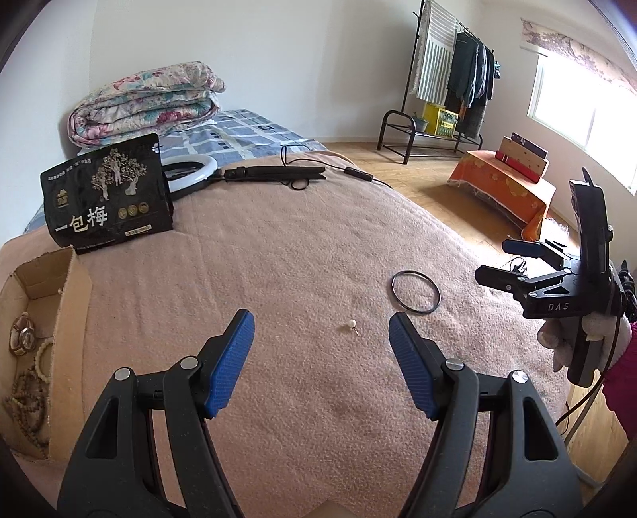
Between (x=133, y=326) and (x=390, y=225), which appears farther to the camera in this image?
(x=390, y=225)

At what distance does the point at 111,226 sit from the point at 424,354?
0.41m

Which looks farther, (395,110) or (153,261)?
(395,110)

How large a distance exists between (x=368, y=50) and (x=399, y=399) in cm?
222.0

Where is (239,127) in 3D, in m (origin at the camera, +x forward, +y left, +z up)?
(0.934, 0.350, 0.540)

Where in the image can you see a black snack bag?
(108, 193)

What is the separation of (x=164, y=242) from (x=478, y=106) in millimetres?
2683

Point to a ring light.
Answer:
(189, 171)

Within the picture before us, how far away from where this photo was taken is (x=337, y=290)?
0.28 meters

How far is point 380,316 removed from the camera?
0.859ft

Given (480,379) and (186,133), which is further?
(186,133)

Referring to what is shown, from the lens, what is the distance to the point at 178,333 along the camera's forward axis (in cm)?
21.0

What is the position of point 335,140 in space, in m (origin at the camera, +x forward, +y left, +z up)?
(1.942, -0.138, 0.947)

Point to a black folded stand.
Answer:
(275, 173)

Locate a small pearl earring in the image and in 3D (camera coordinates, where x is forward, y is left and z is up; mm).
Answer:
[351,326], at (244, -33, -77)

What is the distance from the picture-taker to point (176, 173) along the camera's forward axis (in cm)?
50.8

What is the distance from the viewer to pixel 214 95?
87.4cm

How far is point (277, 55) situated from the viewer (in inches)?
48.69

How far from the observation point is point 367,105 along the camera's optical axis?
72.80 inches

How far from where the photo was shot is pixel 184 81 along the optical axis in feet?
2.35

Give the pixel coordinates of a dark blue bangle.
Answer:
(416, 293)

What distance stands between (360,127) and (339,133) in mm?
222

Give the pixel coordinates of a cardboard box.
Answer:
[60,319]
